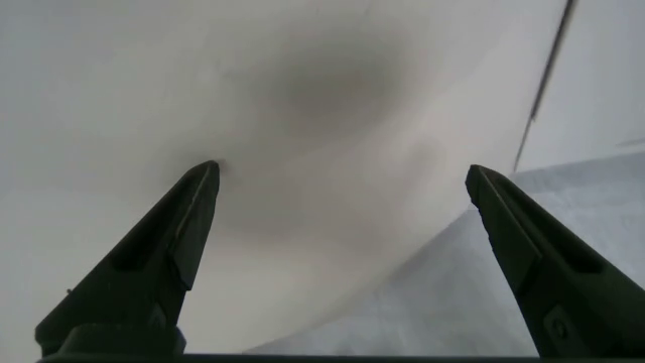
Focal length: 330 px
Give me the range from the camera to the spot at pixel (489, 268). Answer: Looks like 0.622m.
